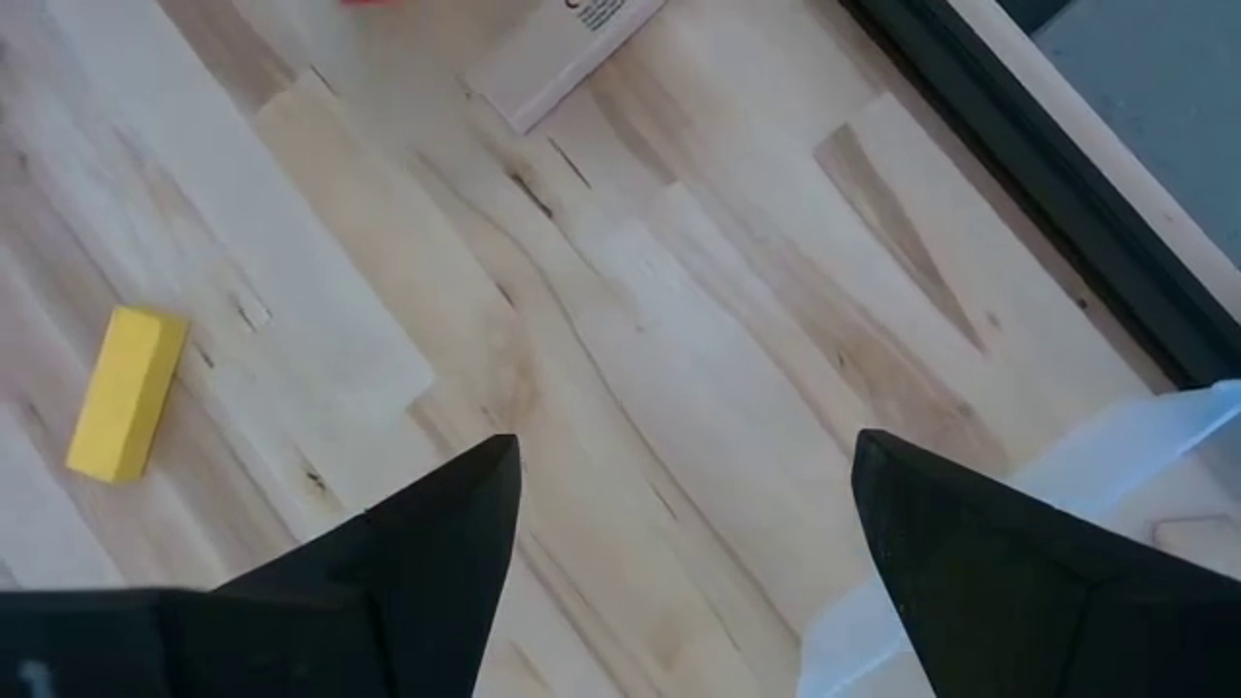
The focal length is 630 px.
Looking at this photo, what's the depth of the yellow block at (127, 394)?
A: 0.27 metres B: 0.50 metres
A: 0.27 metres
Can u tell how long the yellow block at (127, 394) is
A: 0.63 metres B: 0.31 metres C: 0.16 metres D: 0.08 metres
D: 0.08 metres
Estimate how far the yellow block at (127, 394) lies from the wood block at (563, 57) in the physical scene.
A: 0.76 metres B: 0.42 metres C: 0.24 metres
C: 0.24 metres
